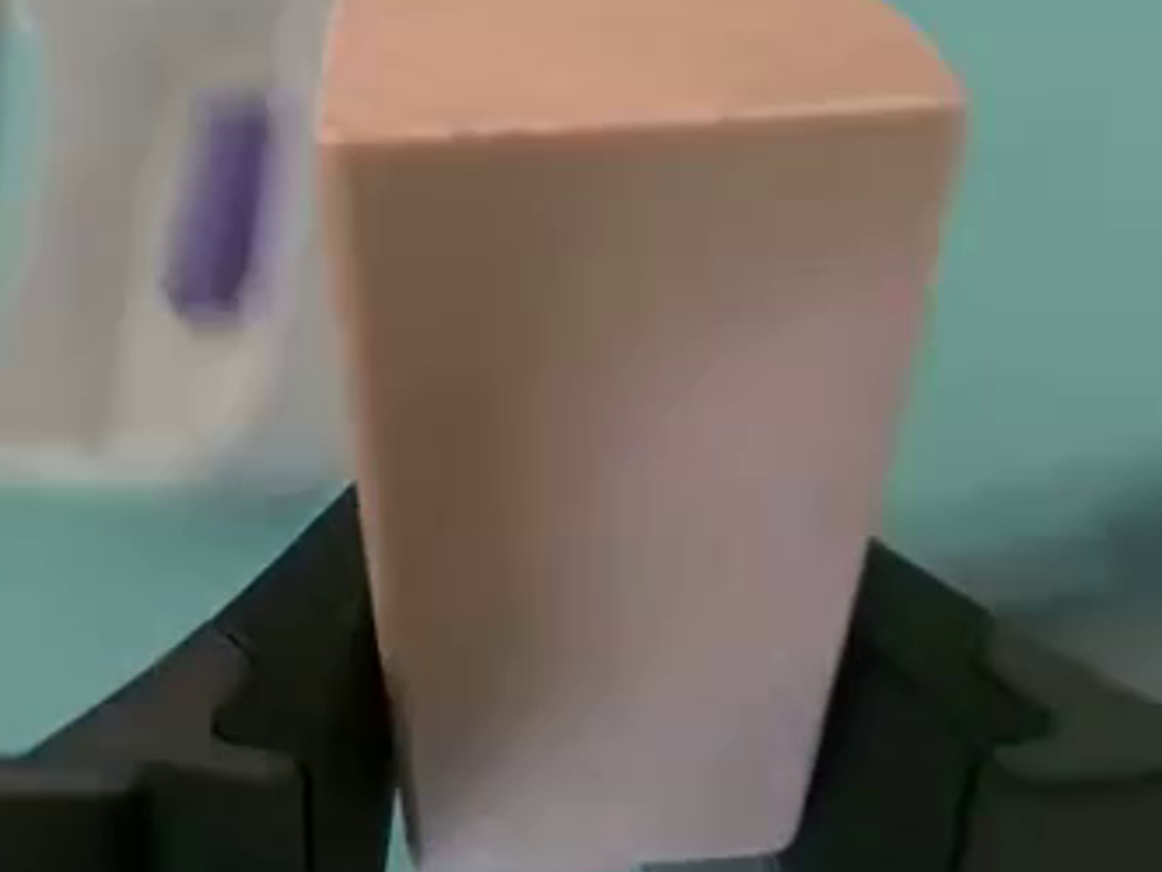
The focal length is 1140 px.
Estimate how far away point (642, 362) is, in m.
0.059
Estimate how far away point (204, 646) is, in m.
0.071
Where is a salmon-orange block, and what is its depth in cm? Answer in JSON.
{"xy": [628, 362], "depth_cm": 5.9}
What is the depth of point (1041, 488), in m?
0.247
